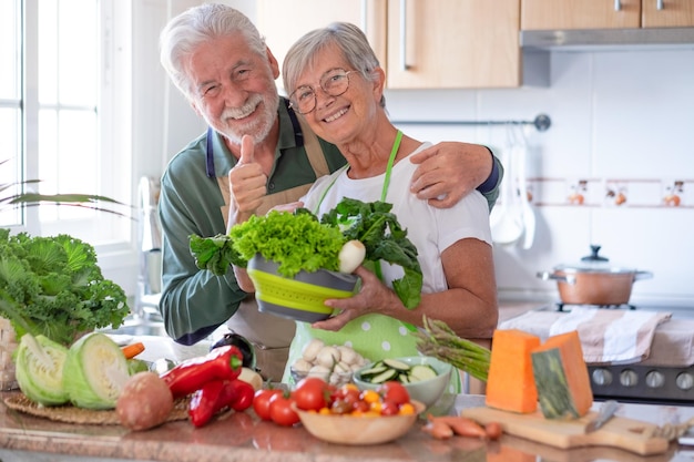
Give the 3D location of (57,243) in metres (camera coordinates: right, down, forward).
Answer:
(-0.57, 0.02, 2.07)

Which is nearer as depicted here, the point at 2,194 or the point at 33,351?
the point at 33,351

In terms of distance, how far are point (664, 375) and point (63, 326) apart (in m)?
1.95

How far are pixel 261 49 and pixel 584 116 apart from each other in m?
1.93

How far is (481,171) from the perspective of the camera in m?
2.17

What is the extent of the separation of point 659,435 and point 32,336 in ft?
3.45

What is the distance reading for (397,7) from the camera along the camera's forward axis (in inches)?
152

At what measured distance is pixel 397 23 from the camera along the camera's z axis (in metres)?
3.88

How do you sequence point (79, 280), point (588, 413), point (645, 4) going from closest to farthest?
point (588, 413) < point (79, 280) < point (645, 4)

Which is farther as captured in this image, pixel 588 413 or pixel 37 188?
pixel 37 188

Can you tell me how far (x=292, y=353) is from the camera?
2.22 meters

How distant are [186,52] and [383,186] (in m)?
0.56

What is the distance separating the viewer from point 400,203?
214 centimetres

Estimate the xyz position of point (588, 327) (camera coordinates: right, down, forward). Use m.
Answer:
(0.74, 0.30, 3.23)

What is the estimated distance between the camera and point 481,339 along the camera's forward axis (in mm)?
2164

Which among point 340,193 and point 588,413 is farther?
point 340,193

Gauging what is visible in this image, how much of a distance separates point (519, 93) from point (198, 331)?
2.09m

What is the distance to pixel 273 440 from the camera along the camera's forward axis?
1.63 metres

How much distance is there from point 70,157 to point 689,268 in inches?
92.0

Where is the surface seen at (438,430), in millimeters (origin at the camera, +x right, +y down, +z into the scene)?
(143, 311, 1646)

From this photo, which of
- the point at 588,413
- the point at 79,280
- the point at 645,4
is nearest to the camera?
the point at 588,413

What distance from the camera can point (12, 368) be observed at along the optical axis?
198 centimetres

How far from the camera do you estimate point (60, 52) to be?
381cm
